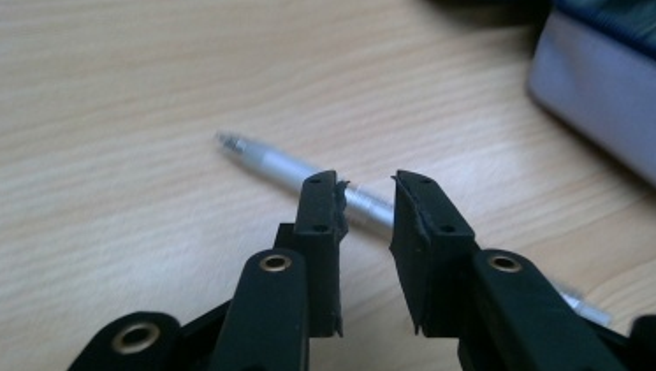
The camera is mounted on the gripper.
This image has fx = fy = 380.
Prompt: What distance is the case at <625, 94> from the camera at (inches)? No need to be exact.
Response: Roughly 6 inches.

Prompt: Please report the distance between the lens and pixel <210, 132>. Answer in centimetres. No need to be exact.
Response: About 16 centimetres.

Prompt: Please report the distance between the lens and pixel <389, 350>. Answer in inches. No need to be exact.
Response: That's 5 inches.

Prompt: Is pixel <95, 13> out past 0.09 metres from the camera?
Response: yes

